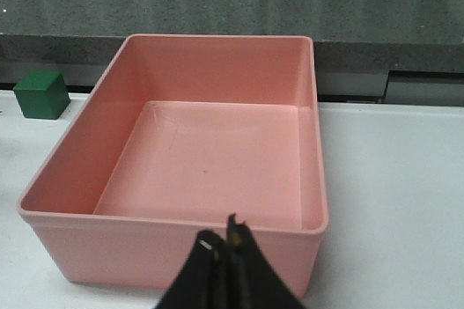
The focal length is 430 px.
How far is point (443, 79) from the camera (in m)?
0.578
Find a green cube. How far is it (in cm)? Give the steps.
Location: (41, 95)
Opposite edges: (34, 71), (49, 118)
Span in the image = √((49 − 34)² + (118 − 71)²) = 49 px
Physical span ≈ 7.0 cm
Depth = focal length × physical span ÷ span in the image = 430 × 7.0 ÷ 49 = 61.4 cm
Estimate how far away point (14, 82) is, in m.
0.672
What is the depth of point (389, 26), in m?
0.579
